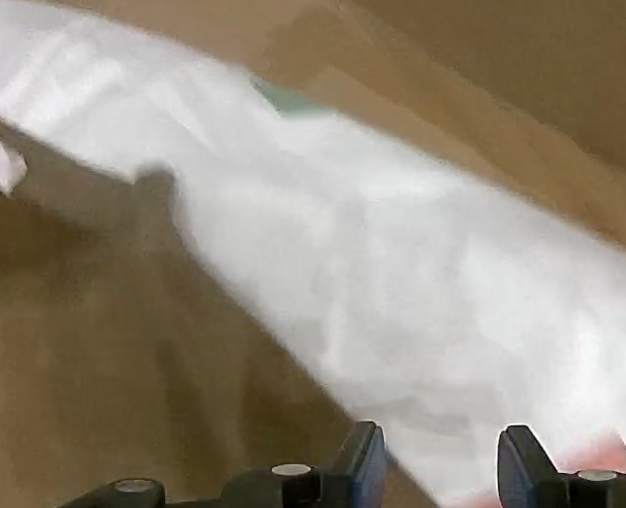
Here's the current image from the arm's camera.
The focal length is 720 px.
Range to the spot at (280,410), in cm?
21.6
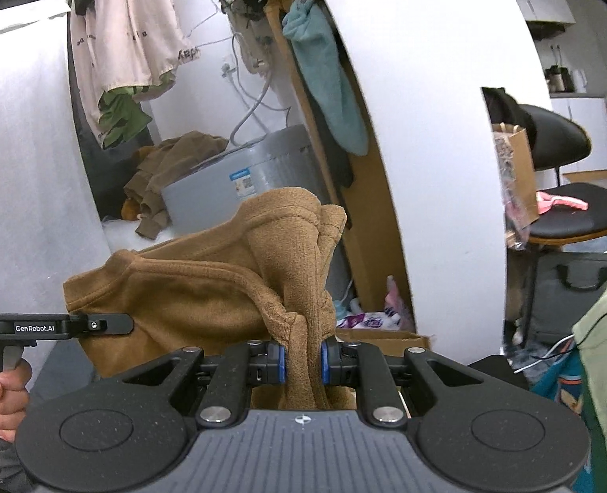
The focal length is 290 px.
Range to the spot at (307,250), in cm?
12.1
